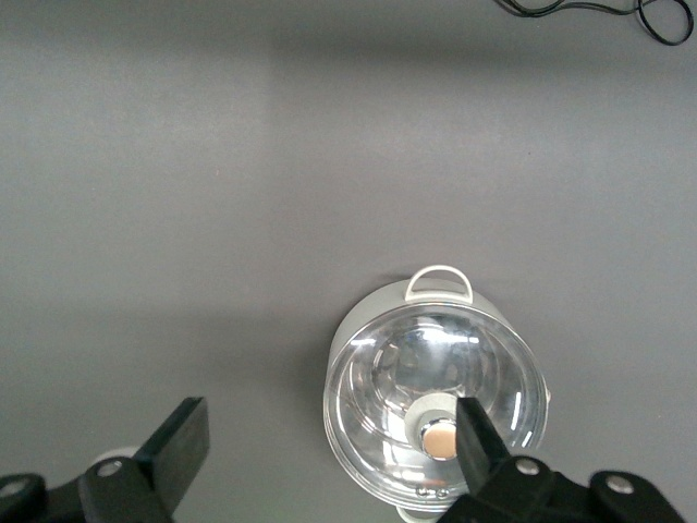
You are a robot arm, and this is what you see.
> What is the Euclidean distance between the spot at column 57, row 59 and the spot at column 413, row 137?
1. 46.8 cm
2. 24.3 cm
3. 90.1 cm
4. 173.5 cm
1
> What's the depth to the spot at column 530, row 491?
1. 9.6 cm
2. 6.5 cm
1
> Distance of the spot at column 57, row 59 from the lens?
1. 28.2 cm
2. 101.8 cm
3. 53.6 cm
3
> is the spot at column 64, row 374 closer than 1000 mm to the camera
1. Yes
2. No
1
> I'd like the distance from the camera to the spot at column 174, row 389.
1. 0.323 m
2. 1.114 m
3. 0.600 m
3
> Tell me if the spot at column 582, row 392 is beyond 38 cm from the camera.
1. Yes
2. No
1
